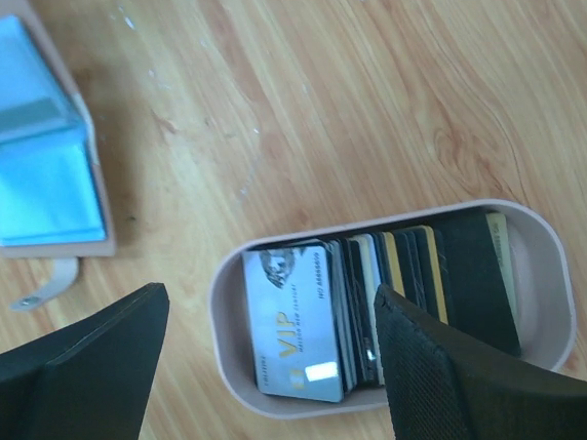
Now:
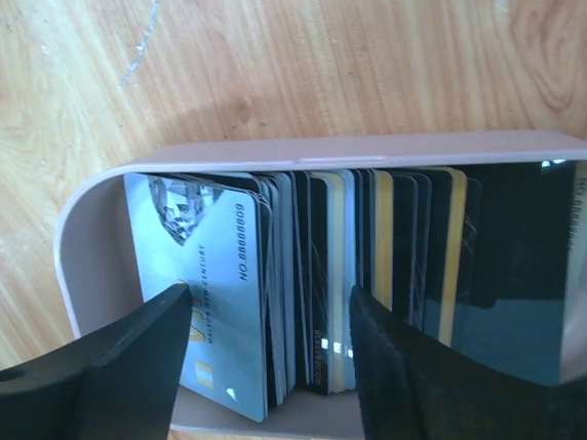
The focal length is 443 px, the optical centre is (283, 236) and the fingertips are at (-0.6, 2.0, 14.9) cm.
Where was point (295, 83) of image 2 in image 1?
[331, 199]
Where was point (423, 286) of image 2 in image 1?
[424, 298]
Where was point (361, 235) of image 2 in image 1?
[382, 270]
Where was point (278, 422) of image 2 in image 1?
[349, 403]
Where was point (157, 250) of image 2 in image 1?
[264, 297]
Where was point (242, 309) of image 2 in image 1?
[321, 320]
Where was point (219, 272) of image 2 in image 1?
[305, 298]
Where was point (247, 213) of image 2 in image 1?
[321, 257]
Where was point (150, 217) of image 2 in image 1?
[260, 276]
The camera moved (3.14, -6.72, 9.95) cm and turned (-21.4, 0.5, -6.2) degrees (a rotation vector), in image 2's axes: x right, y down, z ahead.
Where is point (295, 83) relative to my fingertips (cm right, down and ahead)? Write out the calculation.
In image 1: (331, 199)
Lens distortion: small
Without the rotation = (331, 199) rotated by (21.4, -0.5, 6.2) degrees = (346, 25)
Parallax in y = 25 - 83 = -58 px
Pixels from centre = 25 - 236 = -211 px
Depth = (focal length * move down - pixels from centre * move ahead) / parallax = (443 * (-6.72) - (-211) * 9.95) / (-58) = (-2976.96 - (-2099.45)) / (-58) = -877.51 / (-58) = 15.1 cm
Right of the camera = (x - centre x) * depth / focal length = (295 - 283) * 15.1 / 443 = 0.4 cm
Down from the camera = (y - centre y) * depth / focal length = (83 - 236) * 15.1 / 443 = -5.2 cm
Offset = (right, down, depth) - fingertips = (0.4, -5.2, 15.1) - (-0.6, 2.0, 14.9) = (1.0, -7.2, 0.2) cm
Between the fingers? no
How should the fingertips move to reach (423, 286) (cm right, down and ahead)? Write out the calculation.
In image 1: (424, 298)
Lens distortion: small
Without the rotation = (424, 298) rotated by (21.4, -0.5, 6.2) degrees = (423, 146)
Parallax in y = 146 - 286 = -140 px
Pixels from centre = 146 - 236 = -90 px
Depth = (focal length * move down - pixels from centre * move ahead) / parallax = (443 * (-6.72) - (-90) * 9.95) / (-140) = (-2976.96 - (-895.5)) / (-140) = -2081.46 / (-140) = 14.9 cm
Right of the camera = (x - centre x) * depth / focal length = (423 - 283) * 14.9 / 443 = 4.7 cm
Down from the camera = (y - centre y) * depth / focal length = (286 - 236) * 14.9 / 443 = 1.7 cm
Offset = (right, down, depth) - fingertips = (4.7, 1.7, 14.9) - (-0.6, 2.0, 14.9) = (5.3, -0.3, 0.0) cm
Between the fingers? no
